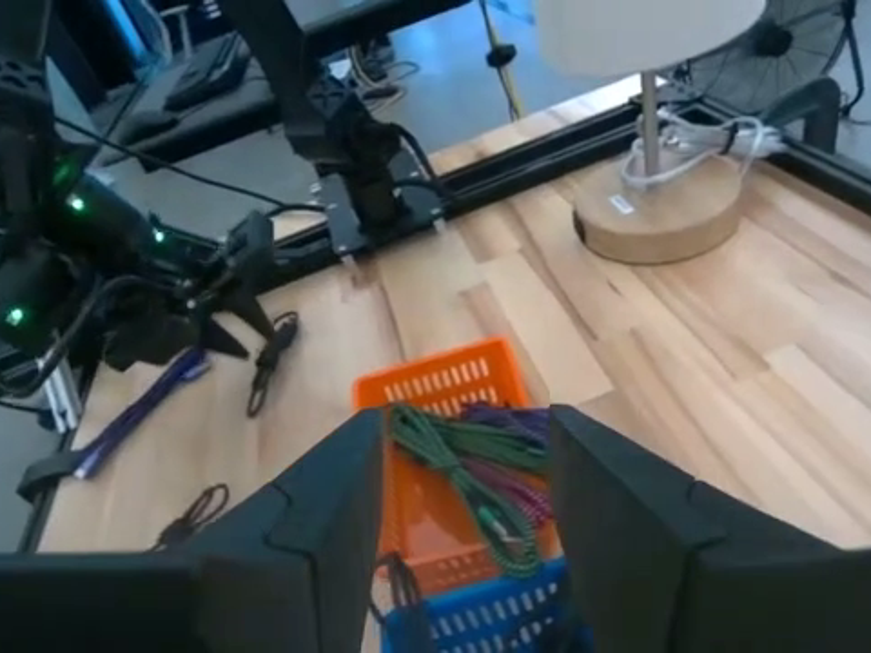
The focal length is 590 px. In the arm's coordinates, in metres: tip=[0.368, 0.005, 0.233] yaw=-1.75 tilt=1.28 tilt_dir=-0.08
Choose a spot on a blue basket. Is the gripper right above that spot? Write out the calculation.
Blue basket: pixel (478, 614)
Spot straight below the gripper: below the picture
Error right in the picture ≈ -0.043 m
Error up in the picture ≈ 0.064 m
Picture right, in the arm's axes = (cos(yaw), sin(yaw)) = (cos(-1.75), sin(-1.75)) = (-0.178, -0.984)
Picture up, in the arm's axes = (-sin(yaw), cos(yaw)) = (0.984, -0.178)
Move = error right * picture right + error up * picture up = -0.043 * (-0.178, -0.984) + 0.064 * (0.984, -0.178) = (0.071, 0.031) m
Target = tip + move = (0.368, 0.005) + (0.071, 0.031) = (0.439, 0.036) m
Distance to move = sqrt(0.071^2 + 0.031^2) = 0.077 m
Lined up (within 0.02 m)? 0.077 >= 0.02, so no
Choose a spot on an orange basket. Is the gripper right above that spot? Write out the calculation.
Orange basket: pixel (469, 374)
Spot straight below the gripper: below the picture
Error right in the picture ≈ -0.035 m
Error up in the picture ≈ 0.233 m
Picture right, in the arm's axes = (cos(yaw), sin(yaw)) = (cos(-1.75), sin(-1.75)) = (-0.178, -0.984)
Picture up, in the arm's axes = (-sin(yaw), cos(yaw)) = (0.984, -0.178)
Move = error right * picture right + error up * picture up = -0.035 * (-0.178, -0.984) + 0.233 * (0.984, -0.178) = (0.236, -0.007) m
Target = tip + move = (0.368, 0.005) + (0.236, -0.007) = (0.604, -0.002) m
Distance to move = sqrt(0.236^2 + (-0.007)^2) = 0.236 m
Lined up (within 0.02 m)? 0.236 >= 0.02, so no
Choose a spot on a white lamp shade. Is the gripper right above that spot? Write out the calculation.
White lamp shade: pixel (606, 37)
Spot straight below the gripper: below the picture
Error right in the picture ≈ 0.108 m
Error up in the picture ≈ 0.352 m
Picture right, in the arm's axes = (cos(yaw), sin(yaw)) = (cos(-1.75), sin(-1.75)) = (-0.178, -0.984)
Picture up, in the arm's axes = (-sin(yaw), cos(yaw)) = (0.984, -0.178)
Move = error right * picture right + error up * picture up = 0.108 * (-0.178, -0.984) + 0.352 * (0.984, -0.178) = (0.327, -0.169) m
Target = tip + move = (0.368, 0.005) + (0.327, -0.169) = (0.695, -0.164) m
Distance to move = sqrt(0.327^2 + (-0.169)^2) = 0.368 m
Lined up (within 0.02 m)? 0.368 >= 0.02, so no
